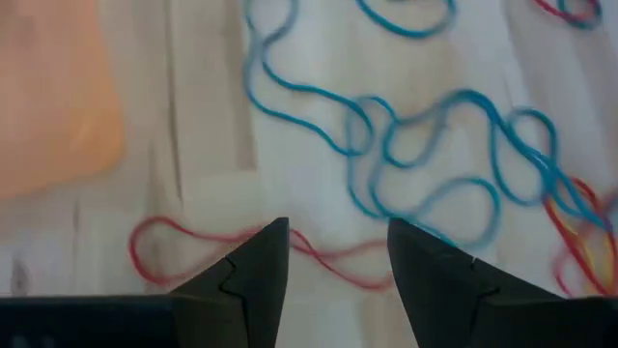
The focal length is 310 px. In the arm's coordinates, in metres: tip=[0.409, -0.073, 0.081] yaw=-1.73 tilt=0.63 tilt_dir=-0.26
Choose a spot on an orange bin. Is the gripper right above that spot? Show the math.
Orange bin: at (61, 117)
Spot straight below the gripper: (321, 244)
Offset right in the picture ≈ -0.149 m
Offset up in the picture ≈ 0.069 m
Picture right, in the arm's axes = (cos(yaw), sin(yaw)) = (cos(-1.73), sin(-1.73)) = (-0.159, -0.987)
Picture up, in the arm's axes = (-sin(yaw), cos(yaw)) = (0.987, -0.159)
Move = offset right × picture right + offset up × picture up = -0.149 × (-0.159, -0.987) + 0.069 × (0.987, -0.159) = (0.092, 0.136) m
Target = tip + move = (0.409, -0.073) + (0.092, 0.136) = (0.501, 0.063) m
Length of the move = √(0.092² + 0.136²) = 0.164 m
Lined up (within 0.02 m)? 0.164 ≥ 0.02, so no
